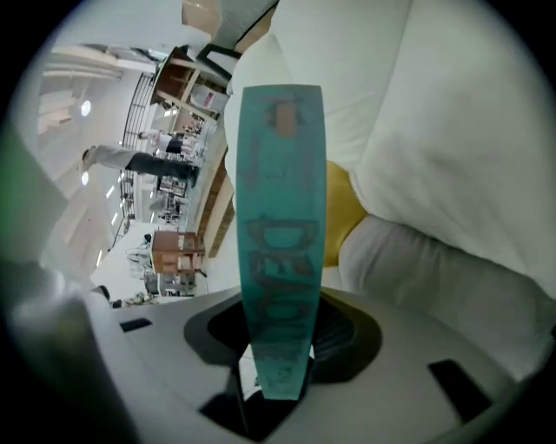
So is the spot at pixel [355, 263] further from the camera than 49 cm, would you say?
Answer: no
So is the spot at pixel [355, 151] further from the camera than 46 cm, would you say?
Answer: no
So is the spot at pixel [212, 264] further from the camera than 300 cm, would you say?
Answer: no
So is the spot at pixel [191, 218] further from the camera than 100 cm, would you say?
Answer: yes
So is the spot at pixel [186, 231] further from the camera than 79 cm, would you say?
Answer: yes
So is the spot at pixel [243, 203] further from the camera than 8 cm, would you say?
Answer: no
